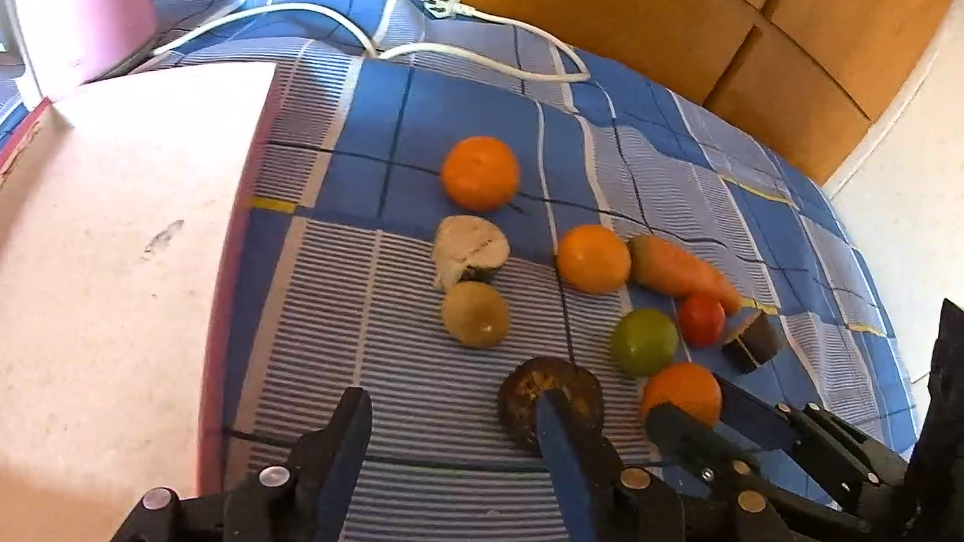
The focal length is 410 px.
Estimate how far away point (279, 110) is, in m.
0.22
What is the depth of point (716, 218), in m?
0.29
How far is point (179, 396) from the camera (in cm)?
12.2
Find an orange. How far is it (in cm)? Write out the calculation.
Position in the image: (480, 171)
Edges: (458, 143), (502, 204)
Apparent size = sqrt((502 - 458)**2 + (204 - 143)**2) = 75 px
Real size ~ 3.9 cm
Distance = focal length * real size / apparent size = 410 * 3.9 / 75 = 21.3 cm
